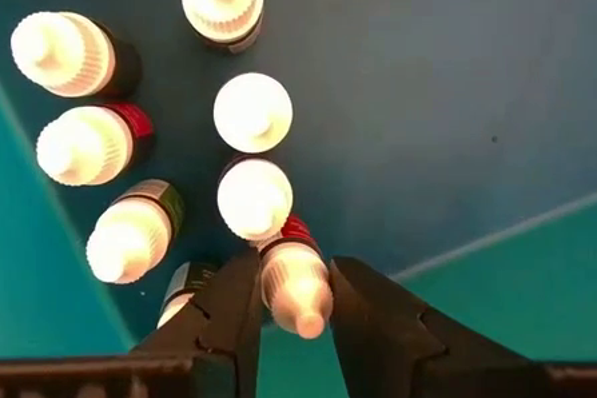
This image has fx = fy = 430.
Prompt: Based on the photo, which is farther from the gripper's fingertips: the white cap located at (62, 47) or the small white-capped bottle located at (139, 223)?
Response: the white cap

Prompt: Should the gripper translate right or left in the image frame to increase separation from the tiny white-topped bottle located at (254, 188)?
Response: right

Prompt: Up or down in the image: which way must the white cap located at (62, 47) move to reach the tiny white-topped bottle located at (254, 188)?
Response: down

